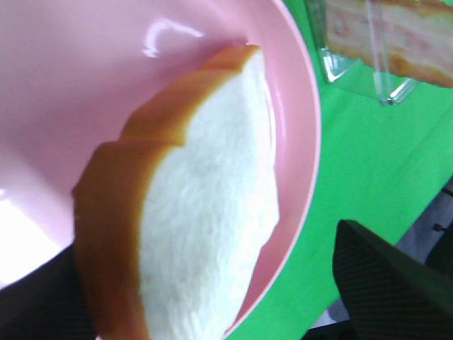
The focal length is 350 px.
Q1. How far should the end effector advance along its axis to be level with the bread @ (417, 27)?
A. 4.4 cm
B. 7.9 cm
C. 1.3 cm
D. 2.4 cm
A1. B

Q2. For alignment with the bread @ (417, 27), what lateral step should the arm take?
A. right by 9.5 cm
B. left by 9.5 cm
A2. A

Q3. Is the plate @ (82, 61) less than 6 cm from where the fingers end?
A. Yes
B. No
A3. B

